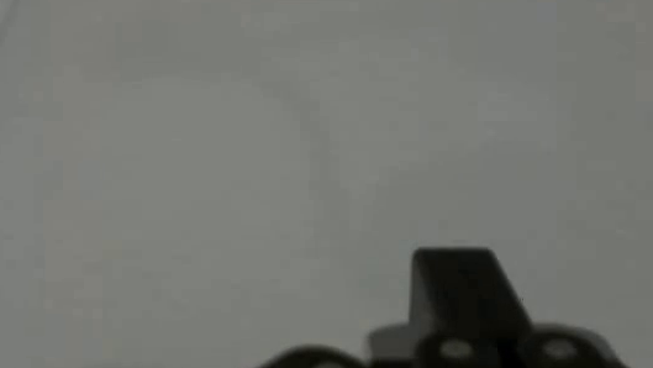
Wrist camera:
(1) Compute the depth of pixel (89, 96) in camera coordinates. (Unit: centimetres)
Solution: 35.0 centimetres
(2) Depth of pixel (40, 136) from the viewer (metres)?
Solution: 0.330 metres
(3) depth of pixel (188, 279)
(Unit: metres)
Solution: 0.282 metres
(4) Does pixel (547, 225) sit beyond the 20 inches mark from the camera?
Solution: No
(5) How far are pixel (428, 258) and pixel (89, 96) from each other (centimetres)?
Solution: 22.2 centimetres
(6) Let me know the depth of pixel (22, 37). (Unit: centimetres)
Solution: 37.7 centimetres
